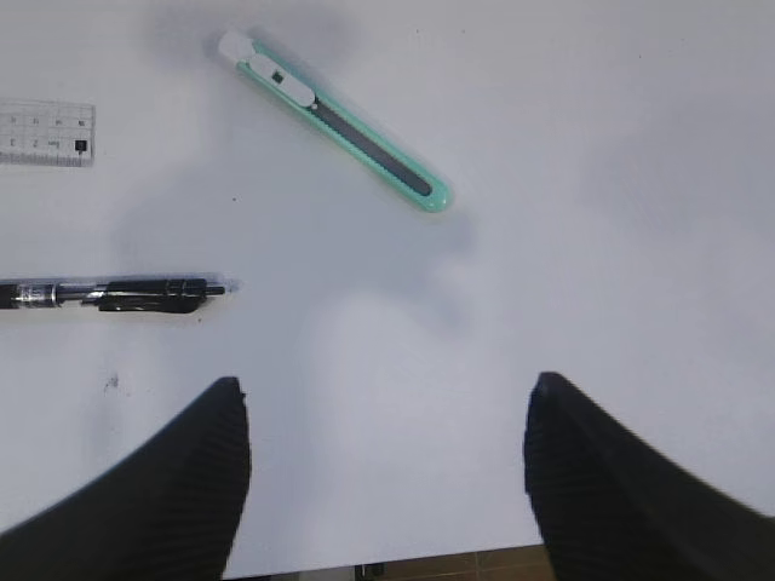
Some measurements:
The green utility knife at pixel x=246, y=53: offset from the fingertips, in the hand frame? Use centimetres. No need to be exact.
Answer:
6 centimeters to the left, 5 centimeters up and 19 centimeters forward
How far laterally do the gripper fingers have to travel to be aligned with the pen at pixel x=160, y=295? Use centimetres. No need to be exact.
Answer:
10 centimeters to the left
What is the projected distance from the fingertips to the pen at pixel x=160, y=295 along the approach direction? Use centimetres. No need to be exact.
Answer:
15 centimeters
